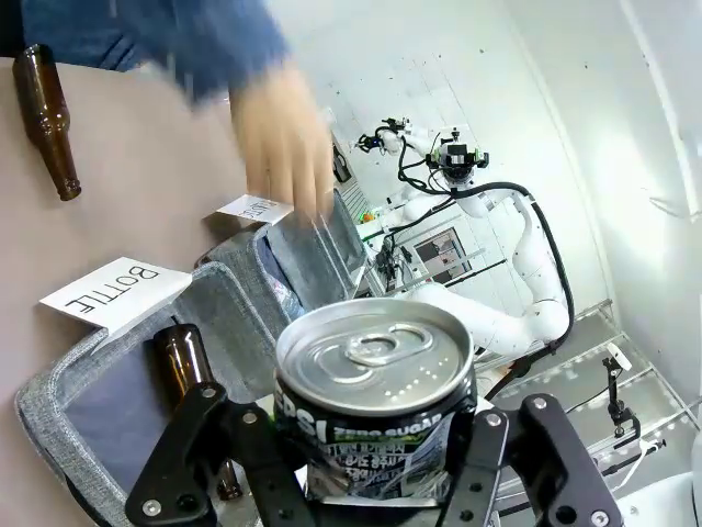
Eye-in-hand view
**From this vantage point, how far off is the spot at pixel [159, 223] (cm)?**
It's 44.1 centimeters away.

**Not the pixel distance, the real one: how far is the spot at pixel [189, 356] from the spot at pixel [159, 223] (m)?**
approx 0.171 meters

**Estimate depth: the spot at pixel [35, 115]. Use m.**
0.295 meters or so.

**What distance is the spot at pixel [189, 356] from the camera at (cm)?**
I'd say 37.5 centimeters.

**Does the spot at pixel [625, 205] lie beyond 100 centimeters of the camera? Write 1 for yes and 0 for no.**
1

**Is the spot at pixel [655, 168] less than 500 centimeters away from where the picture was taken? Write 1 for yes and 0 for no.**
1

